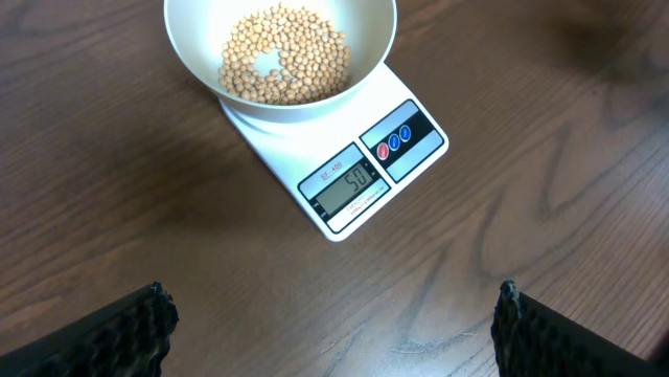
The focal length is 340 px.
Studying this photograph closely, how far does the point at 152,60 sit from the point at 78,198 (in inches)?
5.74

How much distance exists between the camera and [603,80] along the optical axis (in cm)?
38.1

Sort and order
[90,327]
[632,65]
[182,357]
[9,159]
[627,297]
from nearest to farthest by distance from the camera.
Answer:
[90,327] < [182,357] < [9,159] < [627,297] < [632,65]

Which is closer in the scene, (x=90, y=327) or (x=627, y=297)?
(x=90, y=327)

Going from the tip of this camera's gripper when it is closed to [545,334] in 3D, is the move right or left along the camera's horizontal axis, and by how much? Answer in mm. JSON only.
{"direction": "right", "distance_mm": 49}

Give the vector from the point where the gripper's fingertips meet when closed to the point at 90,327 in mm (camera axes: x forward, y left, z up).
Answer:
(-28, 49, 6)

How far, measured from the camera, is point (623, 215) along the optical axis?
0.339 meters

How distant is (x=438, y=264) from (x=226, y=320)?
7.41 inches

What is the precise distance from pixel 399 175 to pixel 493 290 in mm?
134

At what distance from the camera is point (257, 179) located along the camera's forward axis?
0.309m

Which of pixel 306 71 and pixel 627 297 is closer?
pixel 306 71

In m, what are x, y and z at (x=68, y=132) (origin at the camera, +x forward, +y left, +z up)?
(0.302, 0.241, 0.051)

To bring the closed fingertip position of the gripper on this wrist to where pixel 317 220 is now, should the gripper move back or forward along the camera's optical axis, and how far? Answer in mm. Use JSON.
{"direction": "forward", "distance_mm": 195}

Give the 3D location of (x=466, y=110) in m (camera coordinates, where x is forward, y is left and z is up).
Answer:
(0.352, -0.135, 0.082)

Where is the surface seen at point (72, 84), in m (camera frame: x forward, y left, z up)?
(0.314, 0.248, 0.098)

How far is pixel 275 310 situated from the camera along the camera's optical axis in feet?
0.922

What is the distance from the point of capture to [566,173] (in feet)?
1.130

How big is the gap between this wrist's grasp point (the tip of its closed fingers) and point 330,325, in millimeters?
204

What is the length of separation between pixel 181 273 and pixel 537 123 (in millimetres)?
377

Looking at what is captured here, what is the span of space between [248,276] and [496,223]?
233 millimetres

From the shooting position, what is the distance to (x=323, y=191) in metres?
0.296

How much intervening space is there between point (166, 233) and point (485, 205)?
0.291 meters

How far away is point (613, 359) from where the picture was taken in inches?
2.38

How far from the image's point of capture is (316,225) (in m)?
0.303

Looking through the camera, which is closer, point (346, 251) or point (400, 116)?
point (346, 251)

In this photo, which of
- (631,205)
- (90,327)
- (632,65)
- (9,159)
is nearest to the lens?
(90,327)

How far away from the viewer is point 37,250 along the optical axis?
0.895ft
